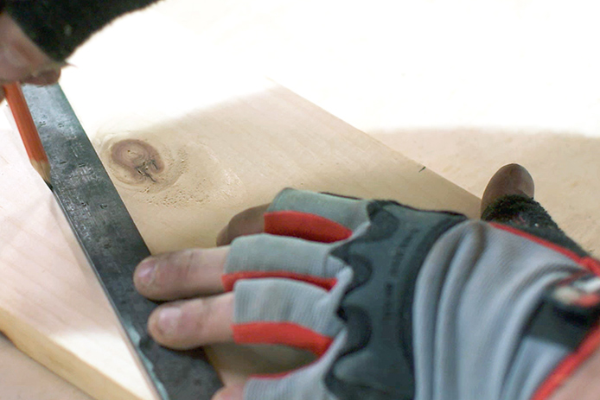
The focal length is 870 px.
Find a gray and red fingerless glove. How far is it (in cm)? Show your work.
Location: (416, 320)
Endpoints: (234, 301), (599, 339)
Size in the image = sqrt((599 - 234)^2 + (339 - 301)^2) = 367 px
Actual size: about 16.5 cm
Distance from the camera = focal length * actual size / size in the image = 870 * 16.5 / 367 = 39.1 cm
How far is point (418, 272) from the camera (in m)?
0.40
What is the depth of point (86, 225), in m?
0.51
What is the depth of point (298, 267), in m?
0.44
